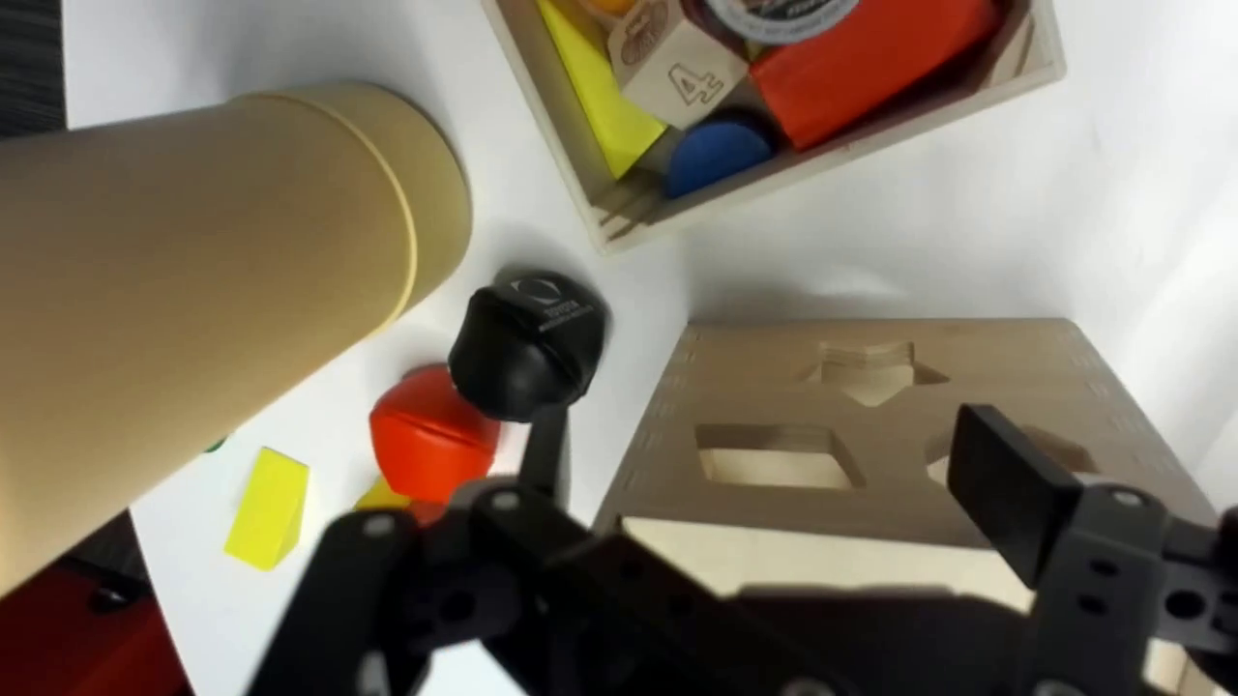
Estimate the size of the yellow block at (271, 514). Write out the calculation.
Real size ~ 6.4 cm
Endpoints: (253, 565), (292, 459)
Size in pixels = sqrt((292 - 253)**2 + (565 - 459)**2) = 113 px
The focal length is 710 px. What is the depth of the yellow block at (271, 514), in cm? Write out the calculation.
Depth = focal length * real size / size in pixels = 710 * 6.4 / 113 = 40.2 cm
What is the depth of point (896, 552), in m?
0.161
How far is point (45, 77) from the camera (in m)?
1.167
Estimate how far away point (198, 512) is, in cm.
42.8
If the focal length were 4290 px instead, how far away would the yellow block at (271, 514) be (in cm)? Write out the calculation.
Depth = focal length * real size / size in pixels = 4290 * 6.4 / 113 = 243.0 cm
